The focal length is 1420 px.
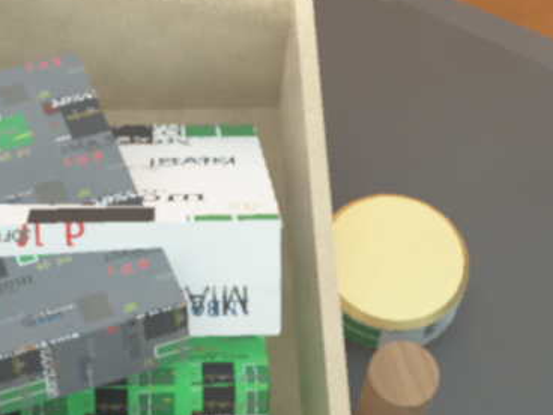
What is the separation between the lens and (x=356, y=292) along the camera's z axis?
774mm

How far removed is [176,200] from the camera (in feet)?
2.221

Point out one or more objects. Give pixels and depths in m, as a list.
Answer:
- box (56, 296): 0.631 m
- cylinder (394, 402): 0.693 m
- can (397, 269): 0.783 m

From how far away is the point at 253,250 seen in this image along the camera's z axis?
0.656m

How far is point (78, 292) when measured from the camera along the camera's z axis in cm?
63.3

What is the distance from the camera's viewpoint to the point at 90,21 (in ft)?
2.572

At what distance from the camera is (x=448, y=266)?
0.786m

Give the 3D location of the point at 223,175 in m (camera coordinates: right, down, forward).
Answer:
(-0.027, -0.016, 0.717)

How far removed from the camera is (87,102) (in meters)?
0.716

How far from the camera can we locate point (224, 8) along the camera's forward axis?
30.74 inches

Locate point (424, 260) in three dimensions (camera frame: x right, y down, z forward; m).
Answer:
(0.082, 0.029, 0.787)
